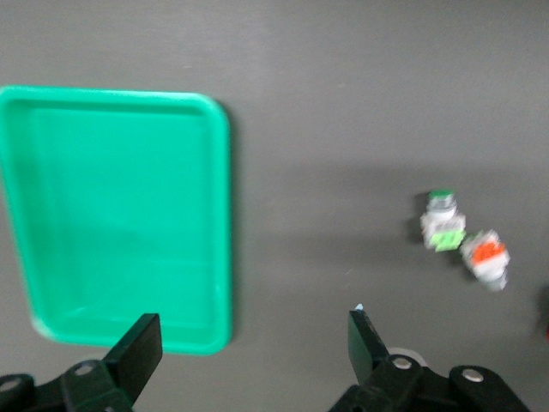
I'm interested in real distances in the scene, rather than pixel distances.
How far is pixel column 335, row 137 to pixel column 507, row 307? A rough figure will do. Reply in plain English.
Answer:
Close to 0.31 m.
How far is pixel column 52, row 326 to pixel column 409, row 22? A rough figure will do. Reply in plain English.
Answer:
Close to 0.57 m.
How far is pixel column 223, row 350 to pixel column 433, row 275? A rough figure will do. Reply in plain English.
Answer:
Close to 0.30 m.
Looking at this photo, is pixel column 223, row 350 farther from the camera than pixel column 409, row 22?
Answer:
yep
